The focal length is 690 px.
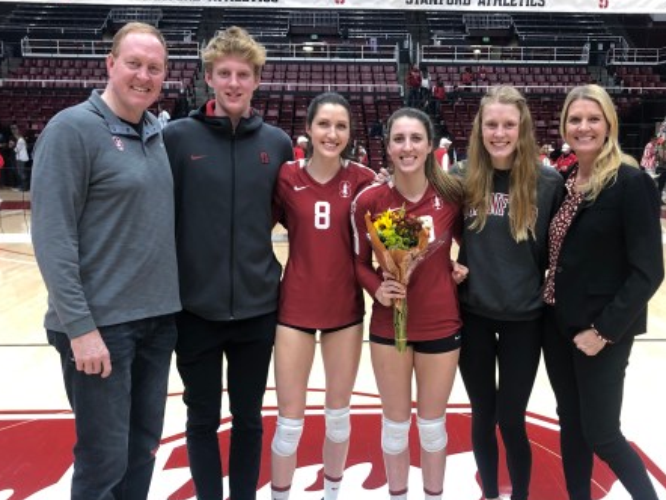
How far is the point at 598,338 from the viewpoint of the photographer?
1.90 m

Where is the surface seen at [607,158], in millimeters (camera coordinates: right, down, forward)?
(787, -261, 1933)

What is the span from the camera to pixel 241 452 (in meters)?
2.16

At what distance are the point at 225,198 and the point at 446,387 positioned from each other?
0.88 m

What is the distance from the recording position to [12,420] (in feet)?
10.7

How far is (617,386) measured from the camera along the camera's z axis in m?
1.96

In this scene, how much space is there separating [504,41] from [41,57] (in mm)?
12393

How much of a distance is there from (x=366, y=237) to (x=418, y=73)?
1391 cm

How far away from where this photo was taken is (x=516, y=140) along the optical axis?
81.4 inches

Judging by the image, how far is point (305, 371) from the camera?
213cm

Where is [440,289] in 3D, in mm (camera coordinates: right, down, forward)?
(327, 121, 2065)

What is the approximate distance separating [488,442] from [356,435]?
3.18 feet

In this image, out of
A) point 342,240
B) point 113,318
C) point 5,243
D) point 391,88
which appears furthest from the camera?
point 391,88

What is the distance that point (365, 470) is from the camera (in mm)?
2709

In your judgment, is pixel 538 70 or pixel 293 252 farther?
pixel 538 70

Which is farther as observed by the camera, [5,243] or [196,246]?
[5,243]

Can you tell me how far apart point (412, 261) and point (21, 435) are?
2100 millimetres

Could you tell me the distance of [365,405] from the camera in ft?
11.1

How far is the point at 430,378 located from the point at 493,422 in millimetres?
283

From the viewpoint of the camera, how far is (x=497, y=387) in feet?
7.20

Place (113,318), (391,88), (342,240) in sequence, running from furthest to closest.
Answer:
(391,88)
(342,240)
(113,318)

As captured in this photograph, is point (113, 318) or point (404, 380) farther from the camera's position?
point (404, 380)

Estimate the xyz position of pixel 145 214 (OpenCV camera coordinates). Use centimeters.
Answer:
(-48, -9, 183)
